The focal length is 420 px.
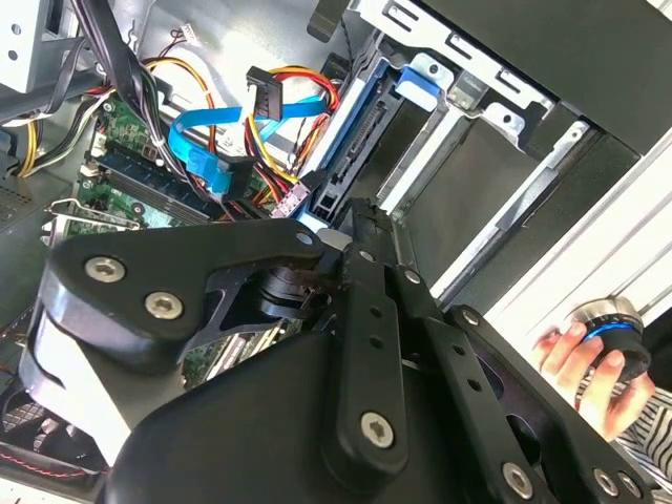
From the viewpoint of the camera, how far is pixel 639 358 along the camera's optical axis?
1.212 ft

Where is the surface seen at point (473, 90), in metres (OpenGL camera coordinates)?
(0.056, 0.064, -0.165)

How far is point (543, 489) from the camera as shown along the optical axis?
65mm

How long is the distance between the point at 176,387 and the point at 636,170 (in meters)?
0.392

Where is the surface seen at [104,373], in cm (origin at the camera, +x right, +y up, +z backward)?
(-3.7, -2.0, -6.6)

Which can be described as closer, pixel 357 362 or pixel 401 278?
pixel 357 362

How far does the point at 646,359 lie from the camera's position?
0.369m

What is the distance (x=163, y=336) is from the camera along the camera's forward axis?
0.216ft

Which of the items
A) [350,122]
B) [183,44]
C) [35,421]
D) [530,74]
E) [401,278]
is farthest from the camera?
[35,421]

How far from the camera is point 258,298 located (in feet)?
0.359

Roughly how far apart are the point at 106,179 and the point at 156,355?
0.315m

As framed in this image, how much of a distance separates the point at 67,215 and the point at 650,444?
33.87 inches

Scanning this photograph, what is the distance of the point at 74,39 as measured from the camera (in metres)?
0.231

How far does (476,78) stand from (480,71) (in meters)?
0.018

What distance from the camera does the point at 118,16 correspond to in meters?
0.239

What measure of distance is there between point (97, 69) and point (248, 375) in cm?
29.0

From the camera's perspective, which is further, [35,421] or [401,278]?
[35,421]

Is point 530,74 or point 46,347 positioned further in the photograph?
point 530,74

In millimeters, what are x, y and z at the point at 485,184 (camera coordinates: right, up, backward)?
(87, 38, -239)

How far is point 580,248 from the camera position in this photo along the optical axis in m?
0.375

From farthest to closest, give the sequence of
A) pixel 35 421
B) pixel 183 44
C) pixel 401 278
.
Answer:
1. pixel 35 421
2. pixel 183 44
3. pixel 401 278

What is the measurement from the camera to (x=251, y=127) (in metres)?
0.172

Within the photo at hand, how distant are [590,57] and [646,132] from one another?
0.037 meters
